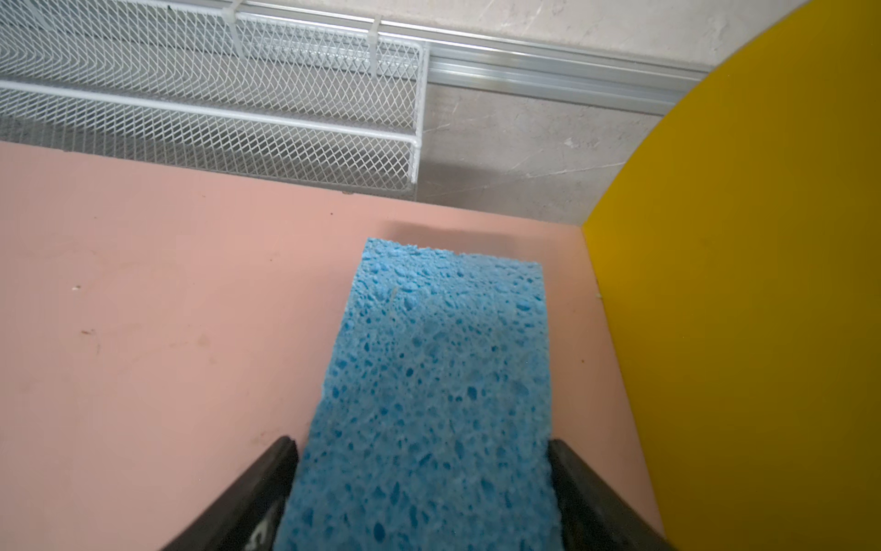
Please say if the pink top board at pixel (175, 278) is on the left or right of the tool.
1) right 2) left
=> 2) left
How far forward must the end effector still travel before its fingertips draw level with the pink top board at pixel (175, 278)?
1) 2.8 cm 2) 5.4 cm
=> 2) 5.4 cm
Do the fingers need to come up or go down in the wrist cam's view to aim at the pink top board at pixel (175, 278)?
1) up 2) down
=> 1) up
